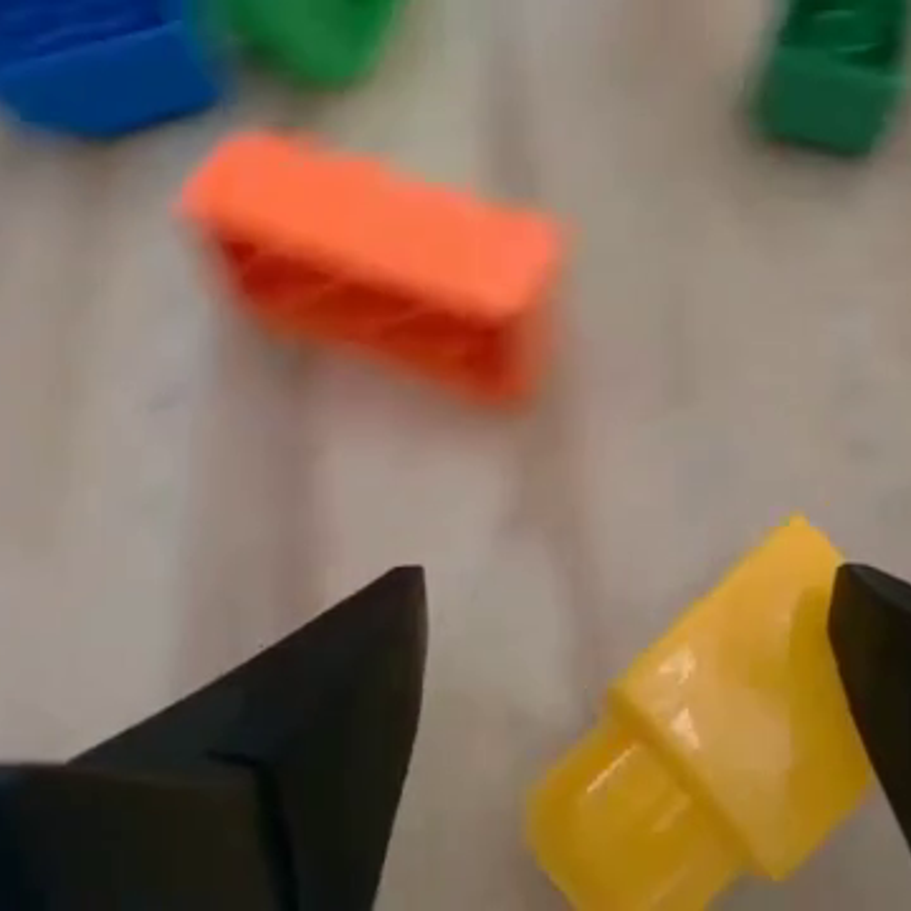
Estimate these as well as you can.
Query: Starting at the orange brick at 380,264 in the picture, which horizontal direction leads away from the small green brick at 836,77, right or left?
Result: Left.
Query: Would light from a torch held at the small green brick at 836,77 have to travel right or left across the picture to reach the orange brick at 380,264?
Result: Left.
